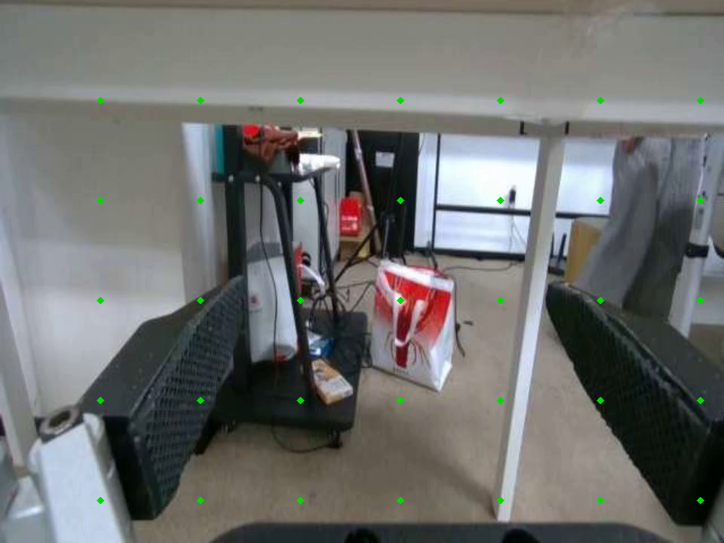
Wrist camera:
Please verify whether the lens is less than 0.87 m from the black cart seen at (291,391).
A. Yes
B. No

B. No

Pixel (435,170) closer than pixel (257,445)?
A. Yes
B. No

B. No

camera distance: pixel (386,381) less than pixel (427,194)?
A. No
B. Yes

B. Yes

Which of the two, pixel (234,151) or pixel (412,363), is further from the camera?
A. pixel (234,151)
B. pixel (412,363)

B. pixel (412,363)

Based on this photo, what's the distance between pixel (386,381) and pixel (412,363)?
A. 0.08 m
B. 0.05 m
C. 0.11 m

C. 0.11 m

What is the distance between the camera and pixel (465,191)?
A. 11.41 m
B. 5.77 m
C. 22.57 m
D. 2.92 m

D. 2.92 m

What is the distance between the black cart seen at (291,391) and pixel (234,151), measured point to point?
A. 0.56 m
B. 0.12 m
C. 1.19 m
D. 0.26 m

A. 0.56 m

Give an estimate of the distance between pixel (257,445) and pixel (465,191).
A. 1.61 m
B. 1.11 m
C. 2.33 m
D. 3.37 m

C. 2.33 m

